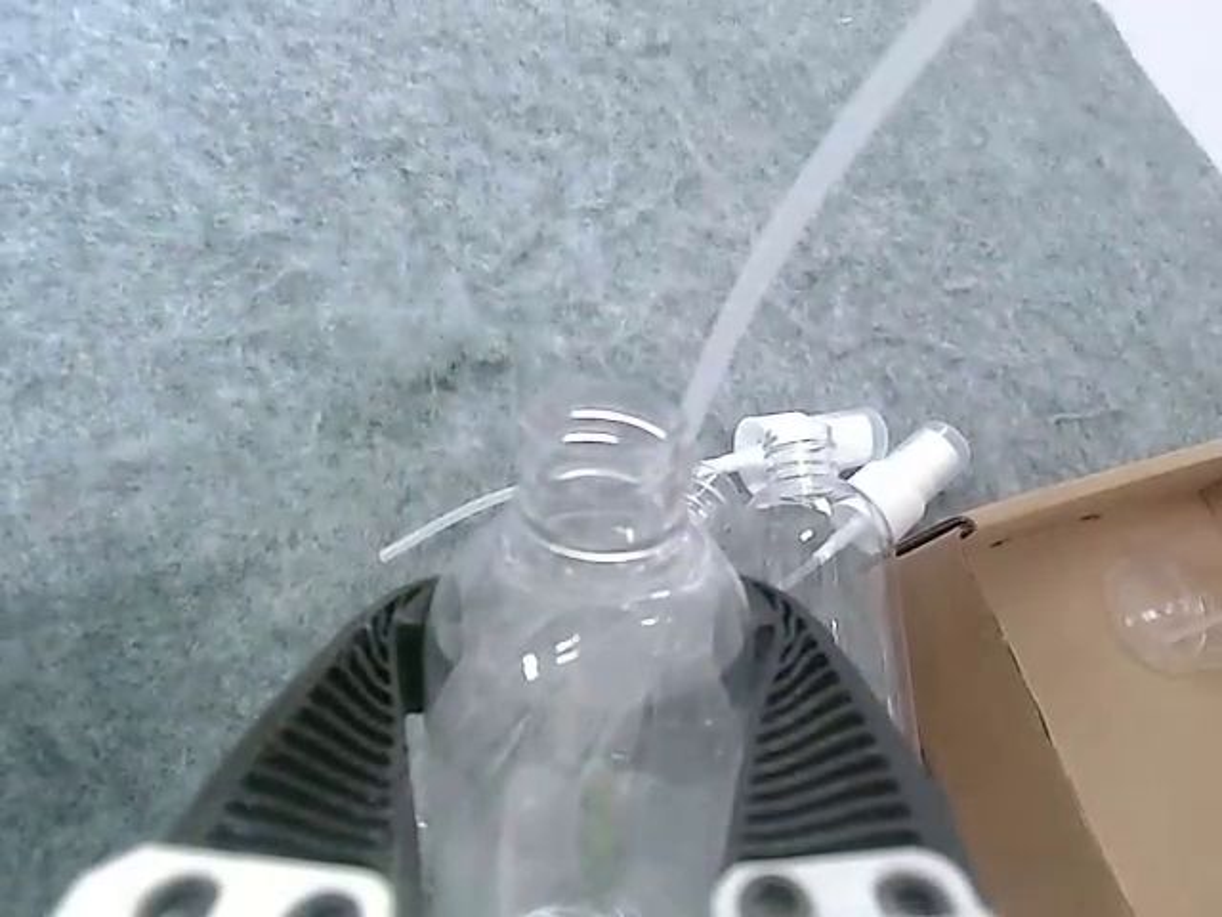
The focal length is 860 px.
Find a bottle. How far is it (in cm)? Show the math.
Pixel: (587, 696)
Endpoints: (426, 653), (749, 653)
Size in pixels = 749 - 426 = 323 px
Actual size: about 4.5 cm
Distance = focal length * actual size / size in pixels = 860 * 4.5 / 323 = 12.0 cm
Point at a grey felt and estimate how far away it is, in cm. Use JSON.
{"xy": [308, 230], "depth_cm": 24.0}
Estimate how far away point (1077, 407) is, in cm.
30.3
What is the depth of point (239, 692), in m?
0.196
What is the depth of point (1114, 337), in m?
0.322
